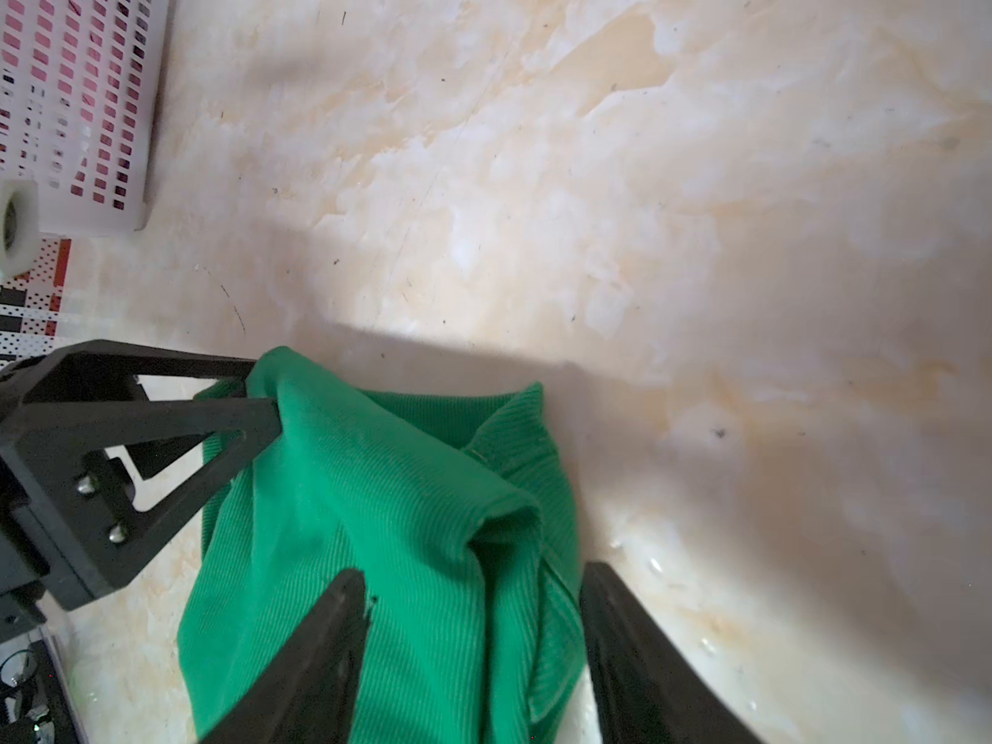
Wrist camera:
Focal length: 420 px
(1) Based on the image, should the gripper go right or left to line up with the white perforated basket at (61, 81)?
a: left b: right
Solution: a
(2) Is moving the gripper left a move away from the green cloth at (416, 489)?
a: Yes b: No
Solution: b
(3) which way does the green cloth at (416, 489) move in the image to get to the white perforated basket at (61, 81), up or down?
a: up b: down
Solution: a
